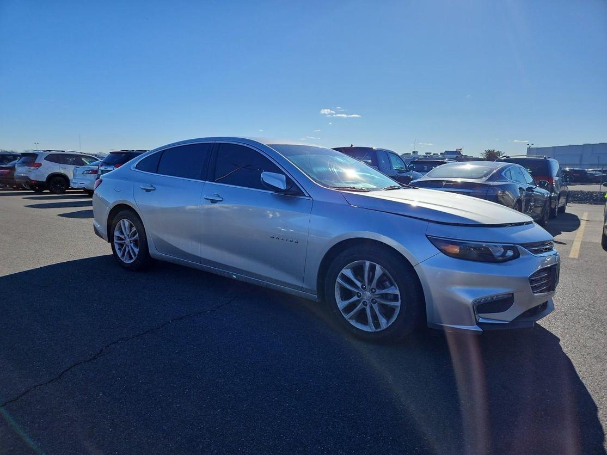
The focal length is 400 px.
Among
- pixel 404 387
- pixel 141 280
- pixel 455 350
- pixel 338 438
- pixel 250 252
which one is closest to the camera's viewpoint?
pixel 338 438

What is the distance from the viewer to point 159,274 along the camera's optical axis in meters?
4.92

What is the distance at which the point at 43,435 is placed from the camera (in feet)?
6.89

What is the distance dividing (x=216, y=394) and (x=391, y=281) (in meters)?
1.46

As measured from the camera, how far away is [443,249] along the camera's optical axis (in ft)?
9.41

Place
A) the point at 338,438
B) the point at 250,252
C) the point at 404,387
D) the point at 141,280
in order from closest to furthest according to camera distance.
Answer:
the point at 338,438, the point at 404,387, the point at 250,252, the point at 141,280

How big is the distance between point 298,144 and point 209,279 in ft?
6.26

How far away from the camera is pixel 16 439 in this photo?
2062 millimetres

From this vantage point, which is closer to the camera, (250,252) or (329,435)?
(329,435)

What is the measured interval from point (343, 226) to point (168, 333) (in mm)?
1674

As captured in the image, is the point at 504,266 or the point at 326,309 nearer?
the point at 504,266

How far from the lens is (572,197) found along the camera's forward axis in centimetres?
1916

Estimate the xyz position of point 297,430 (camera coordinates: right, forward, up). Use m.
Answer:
(-0.03, 2.19, -1.10)

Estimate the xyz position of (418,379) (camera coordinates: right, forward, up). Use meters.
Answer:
(0.78, 2.72, -1.03)

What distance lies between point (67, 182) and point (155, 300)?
15.2 metres

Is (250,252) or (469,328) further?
(250,252)

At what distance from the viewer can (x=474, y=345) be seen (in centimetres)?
324

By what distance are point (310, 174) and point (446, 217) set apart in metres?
1.30

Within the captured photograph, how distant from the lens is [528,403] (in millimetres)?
2479

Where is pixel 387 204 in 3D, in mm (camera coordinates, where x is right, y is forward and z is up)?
(662, 3186, 183)

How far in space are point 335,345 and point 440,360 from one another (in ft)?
2.58

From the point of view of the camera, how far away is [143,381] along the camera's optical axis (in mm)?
2611

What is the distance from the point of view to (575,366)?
292 centimetres
